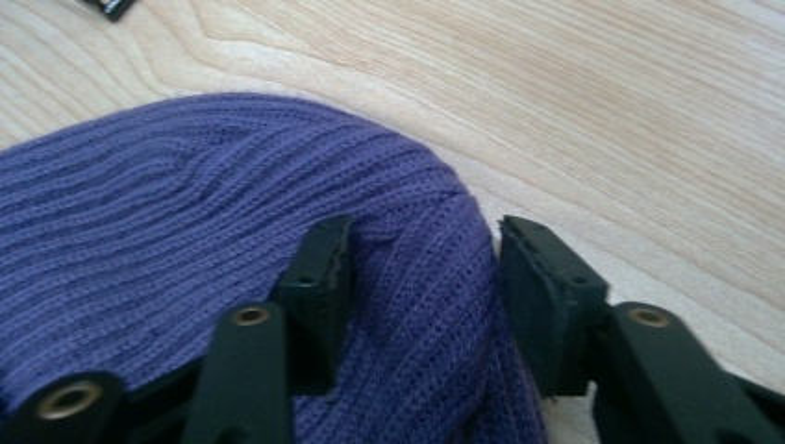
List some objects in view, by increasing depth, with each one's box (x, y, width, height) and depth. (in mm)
- black plastic part: [180, 302, 114, 142], 60 mm
- black plastic part: [591, 303, 190, 141], 61 mm
- black plastic part: [0, 372, 126, 72], 61 mm
- black plastic part: [270, 216, 84, 178], 82 mm
- black plastic part: [500, 216, 109, 180], 83 mm

